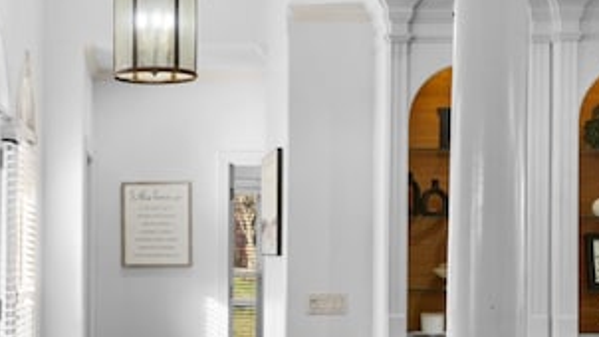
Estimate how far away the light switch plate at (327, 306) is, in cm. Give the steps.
Opposite edges: (307, 304), (347, 304)
Actual span ≈ 22.0 cm
Apparent span = 347 - 307 = 40 px
Focal length ≈ 1050 px
Distance = focal length × actual span / apparent span = 1050 × 22.0 / 40 = 577.5 cm
